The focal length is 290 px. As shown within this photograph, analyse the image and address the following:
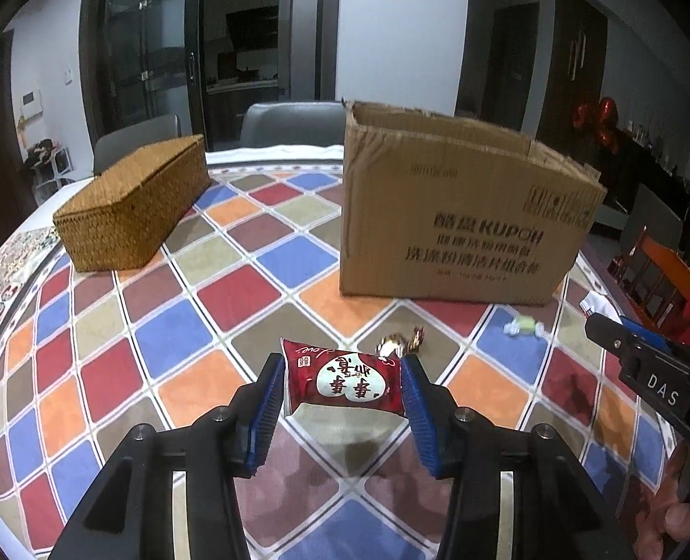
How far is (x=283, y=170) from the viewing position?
19.11 inches

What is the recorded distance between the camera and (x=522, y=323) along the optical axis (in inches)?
9.01

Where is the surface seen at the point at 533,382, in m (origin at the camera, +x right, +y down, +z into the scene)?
(0.161, 0.086, 0.192)

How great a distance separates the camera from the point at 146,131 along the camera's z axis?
24.33 inches

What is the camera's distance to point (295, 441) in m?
0.160

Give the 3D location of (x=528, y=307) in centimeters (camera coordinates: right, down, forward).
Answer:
(19.6, 2.8, 25.7)

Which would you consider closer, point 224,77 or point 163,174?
point 163,174

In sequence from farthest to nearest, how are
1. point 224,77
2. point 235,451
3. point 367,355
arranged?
point 224,77, point 367,355, point 235,451

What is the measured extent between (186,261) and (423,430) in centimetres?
30.1

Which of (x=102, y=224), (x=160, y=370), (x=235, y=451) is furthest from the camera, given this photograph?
(x=102, y=224)

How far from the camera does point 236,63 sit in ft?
8.375

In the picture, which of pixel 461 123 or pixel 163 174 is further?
pixel 163 174

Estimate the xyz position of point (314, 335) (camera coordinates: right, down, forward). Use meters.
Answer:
(-0.024, 0.045, 0.224)

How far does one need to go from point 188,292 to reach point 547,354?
0.353m

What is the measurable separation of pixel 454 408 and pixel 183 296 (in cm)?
25.9

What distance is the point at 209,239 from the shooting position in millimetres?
317

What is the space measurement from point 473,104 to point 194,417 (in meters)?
3.773

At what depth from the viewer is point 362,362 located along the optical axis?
10.5cm

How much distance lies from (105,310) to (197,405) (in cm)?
17.2

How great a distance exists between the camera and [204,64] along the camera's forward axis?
3.422ft

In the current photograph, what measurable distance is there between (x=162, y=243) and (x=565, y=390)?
0.475 m

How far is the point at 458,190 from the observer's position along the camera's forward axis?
177 mm

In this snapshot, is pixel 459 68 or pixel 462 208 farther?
pixel 459 68
